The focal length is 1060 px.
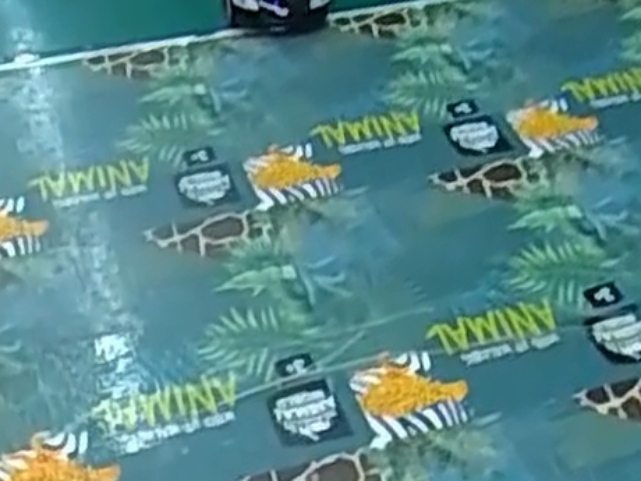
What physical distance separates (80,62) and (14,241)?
0.454ft

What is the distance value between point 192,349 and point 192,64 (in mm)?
200

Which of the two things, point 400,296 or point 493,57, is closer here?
point 400,296

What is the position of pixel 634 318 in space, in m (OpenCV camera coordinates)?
(0.135, 0.034, 0.469)

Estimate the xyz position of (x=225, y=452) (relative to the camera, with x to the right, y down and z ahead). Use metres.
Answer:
(-0.037, 0.082, 0.403)

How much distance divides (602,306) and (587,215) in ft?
0.197

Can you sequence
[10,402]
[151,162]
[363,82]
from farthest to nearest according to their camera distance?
[363,82], [151,162], [10,402]

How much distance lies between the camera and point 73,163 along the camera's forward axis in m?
0.513

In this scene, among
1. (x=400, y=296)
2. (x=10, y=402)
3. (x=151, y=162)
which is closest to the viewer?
(x=10, y=402)

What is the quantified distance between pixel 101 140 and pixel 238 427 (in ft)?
0.607

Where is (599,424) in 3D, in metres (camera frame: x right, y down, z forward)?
(0.111, 0.074, 0.430)

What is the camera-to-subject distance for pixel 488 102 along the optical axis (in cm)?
57.1

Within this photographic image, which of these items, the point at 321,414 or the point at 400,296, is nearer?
the point at 321,414

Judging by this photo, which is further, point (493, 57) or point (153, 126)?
point (493, 57)

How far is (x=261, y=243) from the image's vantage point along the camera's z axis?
48.4 centimetres

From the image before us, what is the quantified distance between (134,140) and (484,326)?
0.644ft

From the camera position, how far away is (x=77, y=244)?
0.474m

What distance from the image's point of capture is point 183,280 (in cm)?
46.5

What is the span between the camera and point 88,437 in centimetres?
40.1

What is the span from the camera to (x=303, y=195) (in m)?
0.506

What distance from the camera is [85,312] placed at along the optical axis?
444 mm

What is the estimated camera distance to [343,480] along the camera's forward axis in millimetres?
399

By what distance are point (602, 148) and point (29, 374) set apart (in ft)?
1.015
